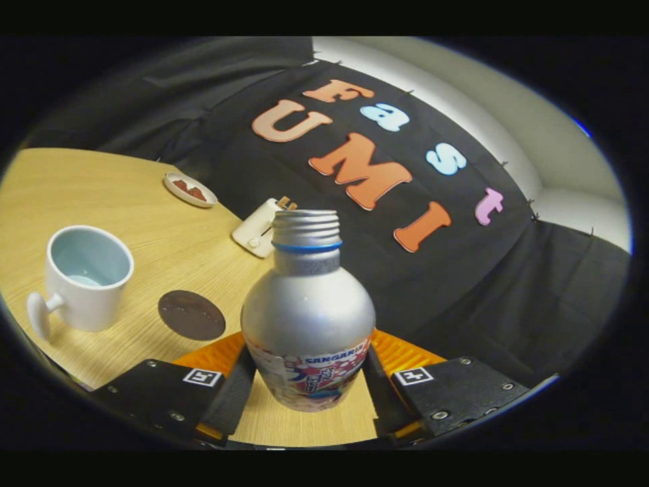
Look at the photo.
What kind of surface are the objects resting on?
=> They are on a light-coloured wooden table.
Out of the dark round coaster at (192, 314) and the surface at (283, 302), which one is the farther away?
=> The dark round coaster at (192, 314).
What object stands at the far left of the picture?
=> It is a white mug with a handle.
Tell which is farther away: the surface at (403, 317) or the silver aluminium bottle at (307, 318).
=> The surface at (403, 317).
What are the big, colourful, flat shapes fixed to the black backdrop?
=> Letters spelling "Fast UMI"
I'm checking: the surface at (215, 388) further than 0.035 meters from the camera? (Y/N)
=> Y.
